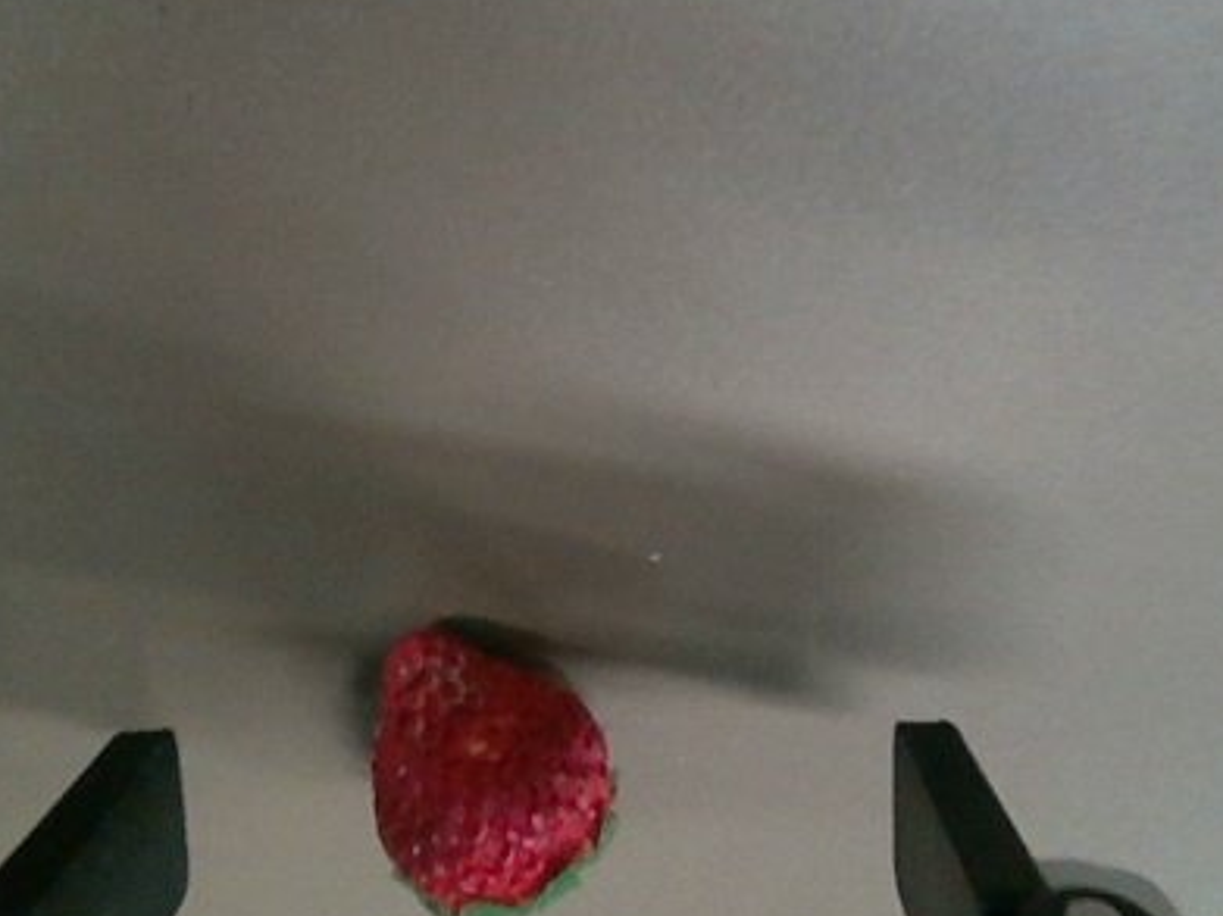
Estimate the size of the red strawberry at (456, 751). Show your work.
Actual size ≈ 3.5 cm
Opposite edges: (383, 678), (573, 868)
Size in the image = √((573 - 383)² + (868 - 678)²) = 269 px
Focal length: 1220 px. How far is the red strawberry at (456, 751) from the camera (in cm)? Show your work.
Distance = focal length × actual size / size in the image = 1220 × 3.5 / 269 = 15.9 cm
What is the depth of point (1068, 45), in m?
0.128
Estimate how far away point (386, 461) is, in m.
0.149
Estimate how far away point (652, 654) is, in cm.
16.4
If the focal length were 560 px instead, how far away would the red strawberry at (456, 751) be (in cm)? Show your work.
Distance = focal length × actual size / size in the image = 560 × 3.5 / 269 = 7.3 cm
